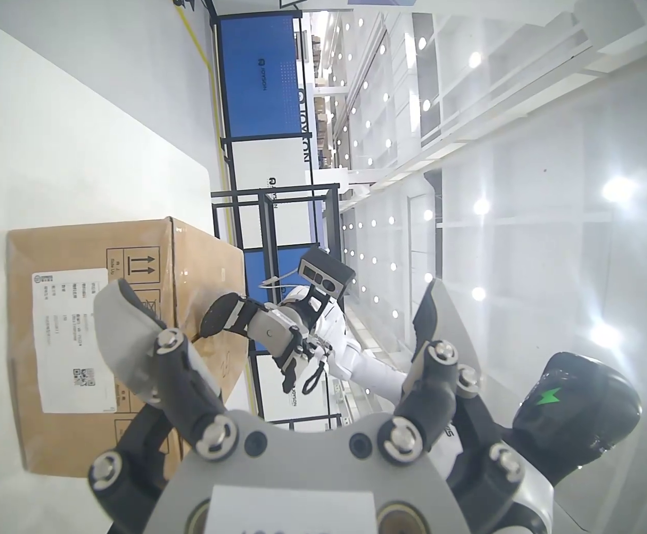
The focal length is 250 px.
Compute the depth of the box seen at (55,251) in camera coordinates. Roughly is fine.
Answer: Estimated at 20 centimeters.
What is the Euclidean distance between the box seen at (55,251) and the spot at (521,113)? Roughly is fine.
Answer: Best guess: 556 centimeters.
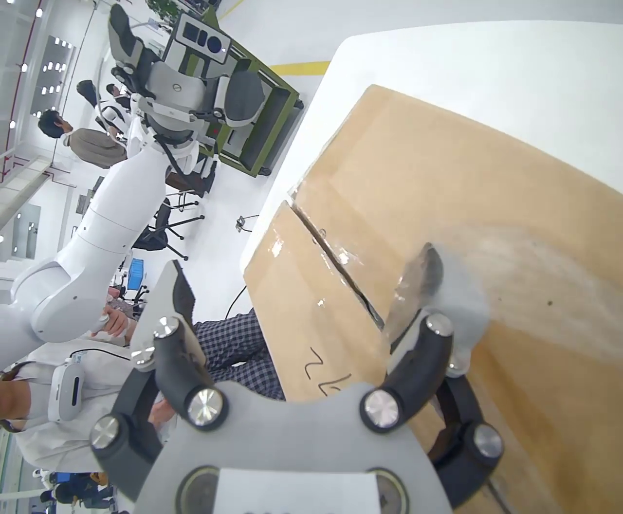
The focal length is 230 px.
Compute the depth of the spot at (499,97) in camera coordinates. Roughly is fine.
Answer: Estimated at 25 centimeters.
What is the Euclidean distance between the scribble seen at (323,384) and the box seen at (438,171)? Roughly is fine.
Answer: Best guess: 16 centimeters.
